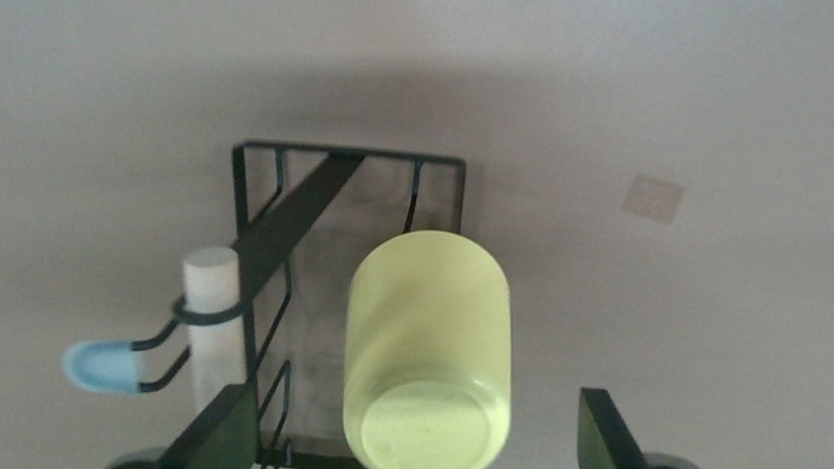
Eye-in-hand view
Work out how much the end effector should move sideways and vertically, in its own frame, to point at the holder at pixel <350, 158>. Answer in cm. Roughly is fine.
Move the gripper 5 centimeters to the left and 7 centimeters up.

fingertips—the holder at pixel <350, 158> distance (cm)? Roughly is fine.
Close to 17 centimeters.

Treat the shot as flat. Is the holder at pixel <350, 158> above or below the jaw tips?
The holder at pixel <350, 158> appears above the jaw tips in the shot.

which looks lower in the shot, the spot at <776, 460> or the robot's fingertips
The spot at <776, 460> is lower in the shot.

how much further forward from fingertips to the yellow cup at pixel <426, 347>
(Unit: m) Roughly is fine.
That'd be 0.04 meters.

